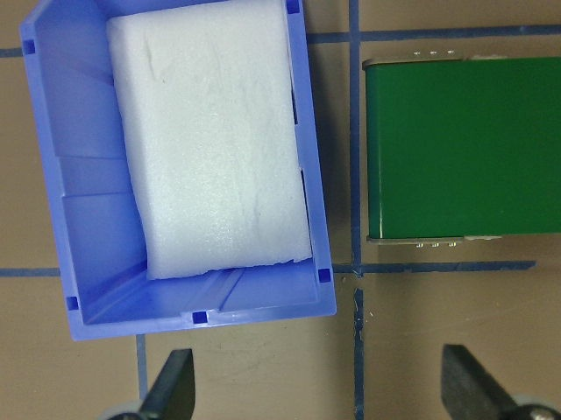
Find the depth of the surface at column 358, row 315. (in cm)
About 43.3 cm.

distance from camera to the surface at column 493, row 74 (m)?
Around 0.336 m.

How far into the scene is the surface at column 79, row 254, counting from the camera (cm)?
Estimated at 31.0 cm.

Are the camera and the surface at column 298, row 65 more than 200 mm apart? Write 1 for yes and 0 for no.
1

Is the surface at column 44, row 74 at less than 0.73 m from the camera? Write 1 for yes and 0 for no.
1

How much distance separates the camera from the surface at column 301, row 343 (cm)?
43.9 cm.

